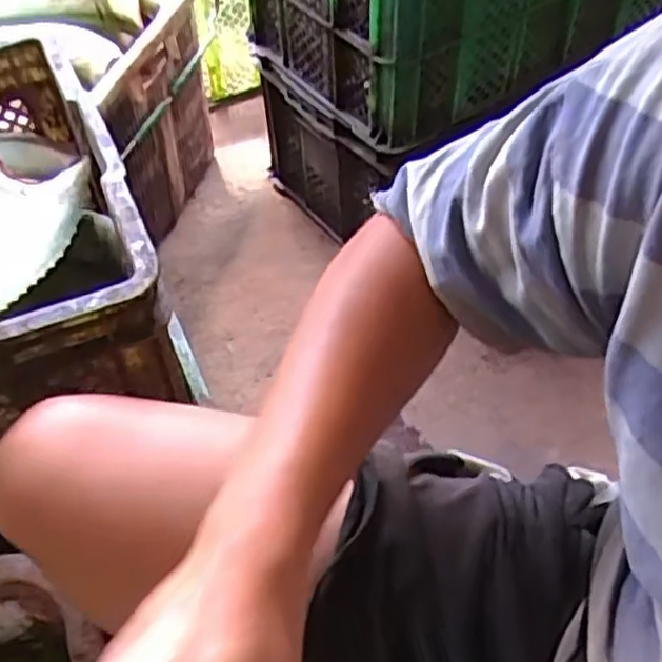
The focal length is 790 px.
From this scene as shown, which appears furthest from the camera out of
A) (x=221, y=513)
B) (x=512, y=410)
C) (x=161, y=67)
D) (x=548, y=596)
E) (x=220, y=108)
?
(x=220, y=108)

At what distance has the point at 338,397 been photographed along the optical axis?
389 millimetres

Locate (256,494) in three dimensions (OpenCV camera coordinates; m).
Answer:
(-0.036, 0.078, 0.370)

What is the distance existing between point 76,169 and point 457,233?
1.549 ft

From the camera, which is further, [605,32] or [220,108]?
[220,108]

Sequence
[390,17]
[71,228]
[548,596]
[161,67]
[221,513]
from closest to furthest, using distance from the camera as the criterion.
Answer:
[221,513]
[548,596]
[71,228]
[390,17]
[161,67]

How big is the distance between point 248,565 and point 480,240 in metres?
0.191

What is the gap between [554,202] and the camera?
35.3cm

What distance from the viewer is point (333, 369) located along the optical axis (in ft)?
1.284

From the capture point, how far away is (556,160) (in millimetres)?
352

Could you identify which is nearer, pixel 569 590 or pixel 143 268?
pixel 569 590

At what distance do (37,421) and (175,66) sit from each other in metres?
1.044

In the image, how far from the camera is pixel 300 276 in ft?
4.685

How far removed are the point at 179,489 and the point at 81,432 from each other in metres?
0.075

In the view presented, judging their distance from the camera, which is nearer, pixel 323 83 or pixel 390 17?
pixel 390 17

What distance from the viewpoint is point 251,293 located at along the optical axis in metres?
1.392

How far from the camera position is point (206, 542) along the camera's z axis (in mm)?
368

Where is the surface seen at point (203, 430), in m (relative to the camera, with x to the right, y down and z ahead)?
(-0.085, 0.067, 0.520)

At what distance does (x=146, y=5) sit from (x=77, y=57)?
0.945 ft

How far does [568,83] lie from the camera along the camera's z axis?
355mm

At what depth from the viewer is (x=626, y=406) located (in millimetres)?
336

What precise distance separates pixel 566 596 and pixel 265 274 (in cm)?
100.6

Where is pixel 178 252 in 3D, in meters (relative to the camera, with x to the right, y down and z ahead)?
(-0.286, -0.147, 1.454)
